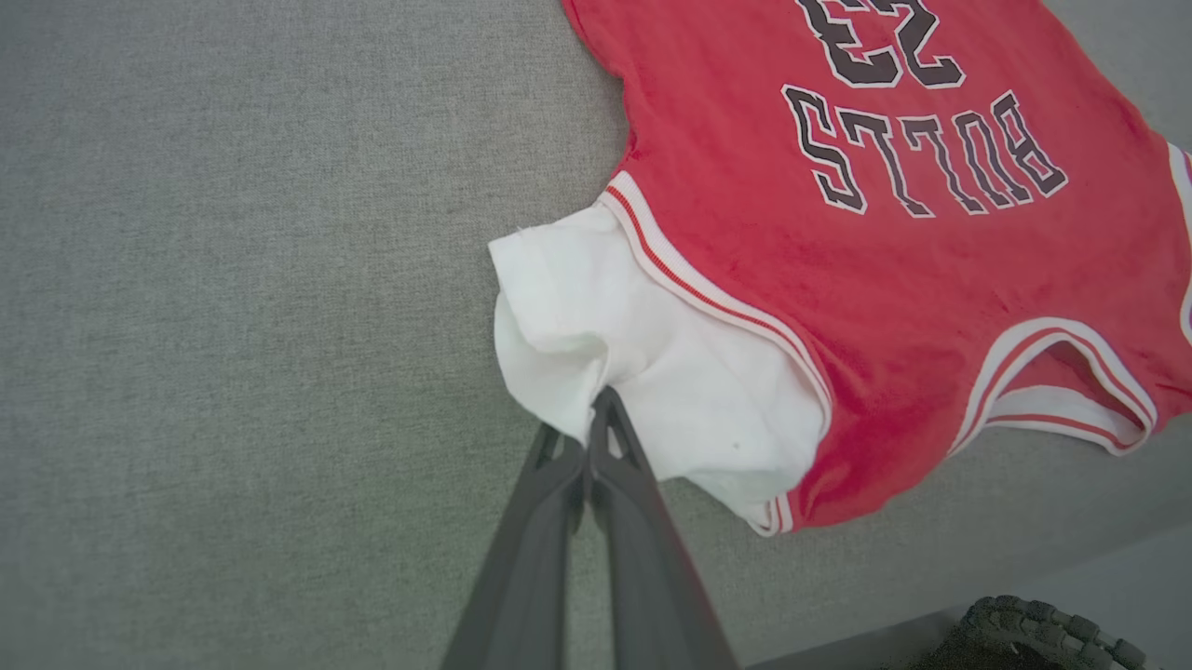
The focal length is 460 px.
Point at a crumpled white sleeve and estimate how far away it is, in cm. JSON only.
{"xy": [653, 372], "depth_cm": 13.1}
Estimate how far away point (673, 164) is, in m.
0.189
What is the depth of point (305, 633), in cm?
14.4
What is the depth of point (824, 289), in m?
0.185
